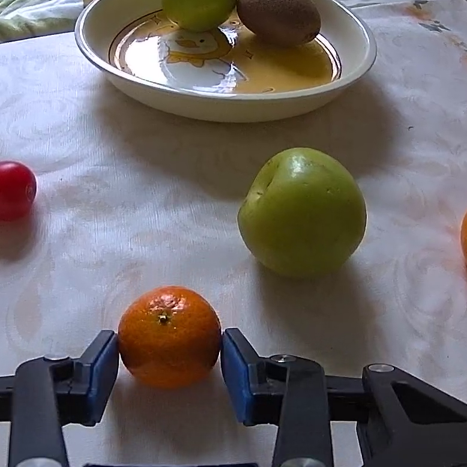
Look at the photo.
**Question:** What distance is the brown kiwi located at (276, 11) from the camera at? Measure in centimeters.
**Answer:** 26.3

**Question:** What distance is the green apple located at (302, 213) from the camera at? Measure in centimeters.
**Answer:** 15.7

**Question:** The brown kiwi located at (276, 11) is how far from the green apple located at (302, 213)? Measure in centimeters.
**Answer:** 17.8

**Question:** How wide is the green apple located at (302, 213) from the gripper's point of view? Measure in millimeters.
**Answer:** 48

